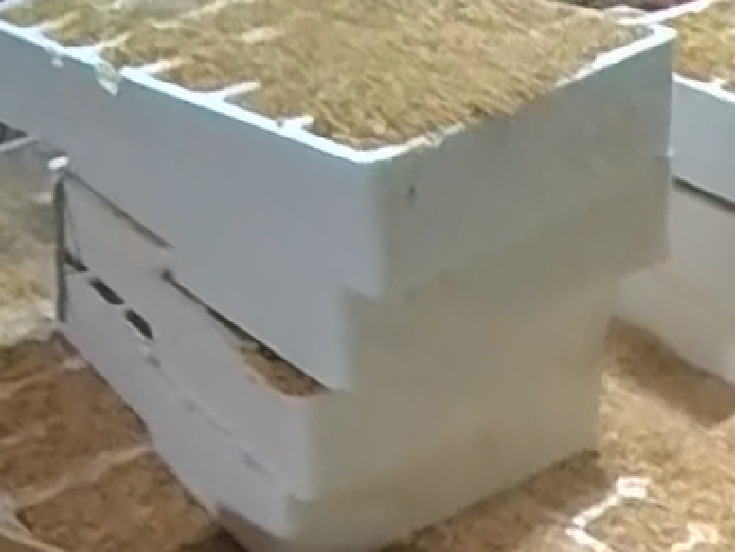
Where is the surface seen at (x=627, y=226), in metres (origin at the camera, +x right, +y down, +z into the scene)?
(0.143, -0.027, 0.727)

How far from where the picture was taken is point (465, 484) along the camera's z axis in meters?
0.813

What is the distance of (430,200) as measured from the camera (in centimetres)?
61.8

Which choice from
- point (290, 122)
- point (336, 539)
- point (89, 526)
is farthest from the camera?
point (89, 526)

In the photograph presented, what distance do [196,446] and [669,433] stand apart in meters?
0.313

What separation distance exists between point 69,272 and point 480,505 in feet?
1.259

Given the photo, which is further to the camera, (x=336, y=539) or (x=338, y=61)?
(x=336, y=539)

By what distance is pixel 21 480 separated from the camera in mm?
921

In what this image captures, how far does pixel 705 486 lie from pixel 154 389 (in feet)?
1.222

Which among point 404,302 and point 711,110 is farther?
point 711,110

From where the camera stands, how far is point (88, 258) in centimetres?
100.8

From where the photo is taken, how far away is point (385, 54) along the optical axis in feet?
2.277

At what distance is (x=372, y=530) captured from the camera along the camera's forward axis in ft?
2.592

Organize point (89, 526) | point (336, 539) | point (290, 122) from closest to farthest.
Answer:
point (290, 122) → point (336, 539) → point (89, 526)

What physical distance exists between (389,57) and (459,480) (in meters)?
0.266

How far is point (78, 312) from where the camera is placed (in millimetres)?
1032

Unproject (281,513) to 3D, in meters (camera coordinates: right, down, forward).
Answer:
(-0.048, 0.133, 0.762)

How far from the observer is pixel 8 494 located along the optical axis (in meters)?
0.908

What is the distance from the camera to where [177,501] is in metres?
0.862

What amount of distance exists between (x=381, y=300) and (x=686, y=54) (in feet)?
1.249

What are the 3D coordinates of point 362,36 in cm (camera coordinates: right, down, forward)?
(-0.2, -12.9, 72.5)

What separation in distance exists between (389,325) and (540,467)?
9.83 inches
